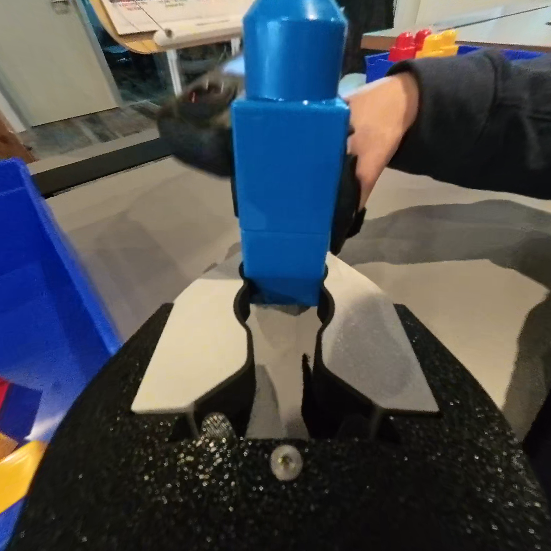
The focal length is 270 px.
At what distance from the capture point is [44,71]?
2.739 m

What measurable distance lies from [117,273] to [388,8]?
5.992 feet

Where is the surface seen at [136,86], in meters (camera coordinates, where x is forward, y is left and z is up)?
(3.610, 1.817, 2.490)

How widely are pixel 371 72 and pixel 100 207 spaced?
1.801 feet

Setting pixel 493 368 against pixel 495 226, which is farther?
pixel 495 226

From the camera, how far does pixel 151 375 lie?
7.1cm

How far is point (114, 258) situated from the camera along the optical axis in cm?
31.6

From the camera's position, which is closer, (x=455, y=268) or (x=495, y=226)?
(x=455, y=268)

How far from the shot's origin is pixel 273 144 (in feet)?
0.249

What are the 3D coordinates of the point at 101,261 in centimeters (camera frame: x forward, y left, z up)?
(31.4, 19.6, 1.6)

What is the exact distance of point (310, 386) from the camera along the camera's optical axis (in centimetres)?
20.0

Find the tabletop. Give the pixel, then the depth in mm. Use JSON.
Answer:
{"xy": [142, 230], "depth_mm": 350}

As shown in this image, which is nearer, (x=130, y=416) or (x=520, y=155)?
(x=130, y=416)

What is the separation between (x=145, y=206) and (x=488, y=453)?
42.8 cm

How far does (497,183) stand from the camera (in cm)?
22.9

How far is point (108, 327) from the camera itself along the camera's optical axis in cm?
12.6

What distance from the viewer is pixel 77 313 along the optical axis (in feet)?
0.856

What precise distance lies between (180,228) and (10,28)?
3756 millimetres
